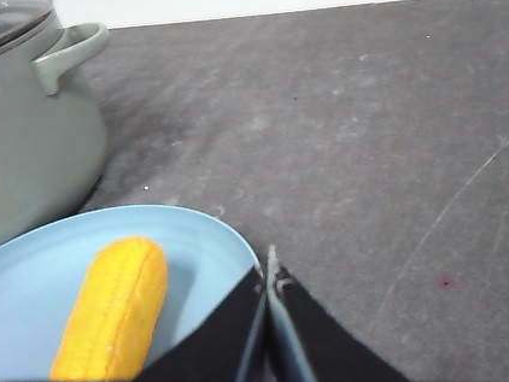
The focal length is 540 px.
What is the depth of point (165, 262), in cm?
30.8
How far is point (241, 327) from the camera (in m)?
0.096
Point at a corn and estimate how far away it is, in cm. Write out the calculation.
Pixel: (110, 325)
Opposite edges: (76, 301), (153, 329)
Span in the image = √((153 - 76)² + (329 - 301)²) = 82 px
Actual span ≈ 4.0 cm
Depth = focal length × actual span / span in the image = 540 × 4.0 / 82 = 26.3 cm
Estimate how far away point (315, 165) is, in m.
0.416
